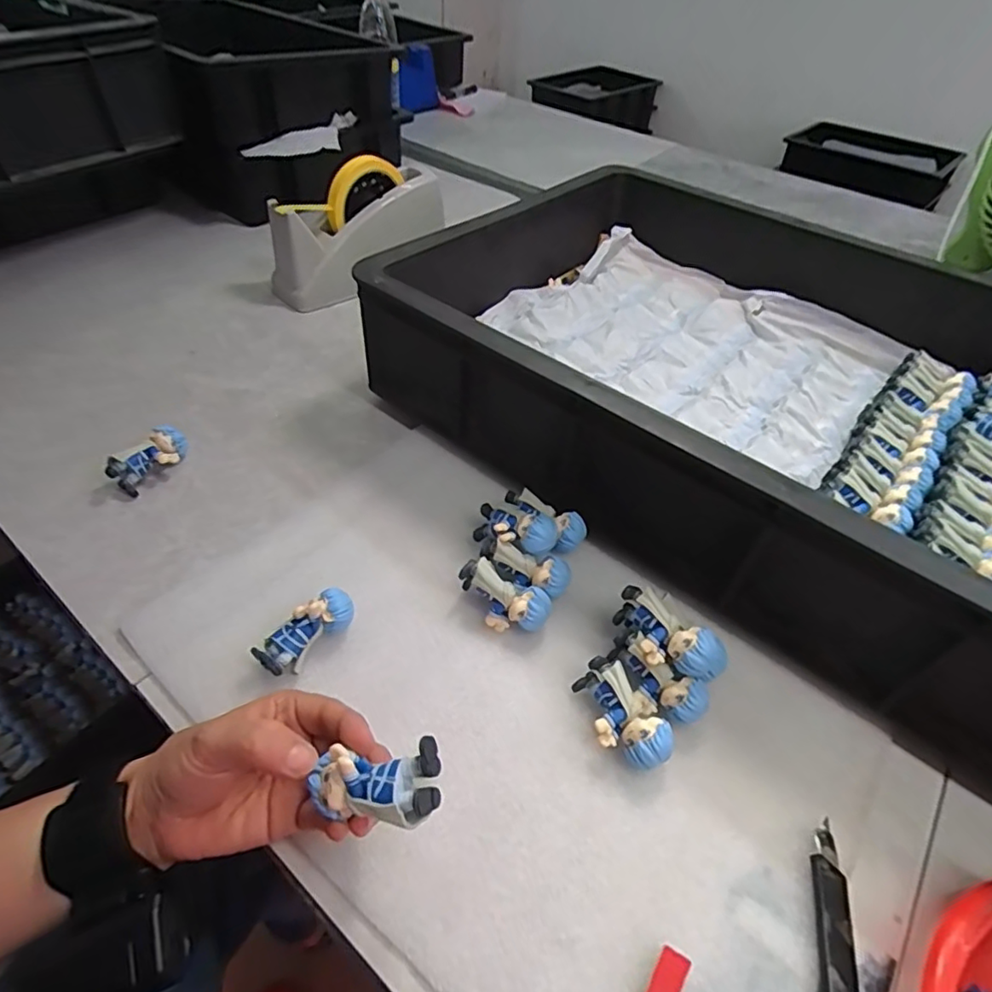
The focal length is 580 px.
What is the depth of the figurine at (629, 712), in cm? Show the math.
Endpoints: (588, 664), (667, 760)
Physical span ≈ 7.1 cm
Span in pixels = √((667 − 588)² + (760 − 664)²) = 124 px
Depth = focal length × physical span ÷ span in pixels = 580 × 7.1 ÷ 124 = 33.2 cm
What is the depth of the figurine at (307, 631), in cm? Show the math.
Endpoints: (264, 669), (348, 595)
Physical span ≈ 6.9 cm
Span in pixels = √((348 − 264)² + (669 − 595)²) = 112 px
Depth = focal length × physical span ÷ span in pixels = 580 × 6.9 ÷ 112 = 35.7 cm
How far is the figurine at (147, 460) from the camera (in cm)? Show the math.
Endpoints: (115, 482), (180, 431)
Physical span ≈ 6.5 cm
Span in pixels = √((180 − 115)² + (482 − 431)²) = 83 px
Depth = focal length × physical span ÷ span in pixels = 580 × 6.5 ÷ 83 = 45.4 cm
